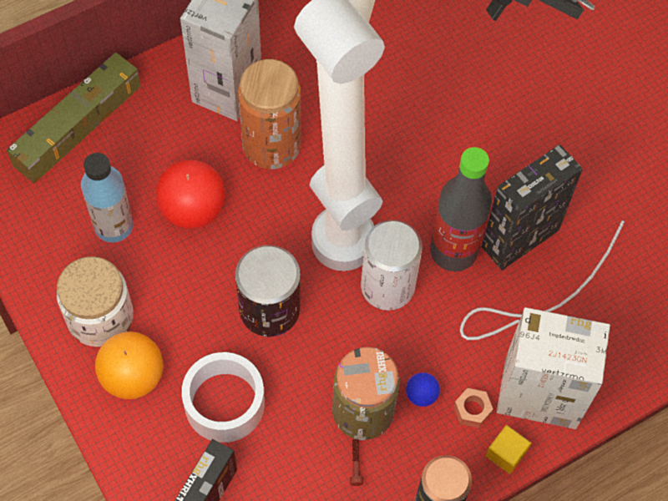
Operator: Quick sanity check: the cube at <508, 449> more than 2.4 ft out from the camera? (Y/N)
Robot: Y.
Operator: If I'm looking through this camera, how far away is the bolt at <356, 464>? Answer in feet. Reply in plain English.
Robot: Around 5.2 ft.
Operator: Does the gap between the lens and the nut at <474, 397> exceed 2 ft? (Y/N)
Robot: Y.
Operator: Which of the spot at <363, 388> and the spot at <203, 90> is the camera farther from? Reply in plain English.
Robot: Farther: the spot at <203, 90>
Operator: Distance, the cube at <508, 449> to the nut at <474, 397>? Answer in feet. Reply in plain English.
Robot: Just about 0.3 ft.
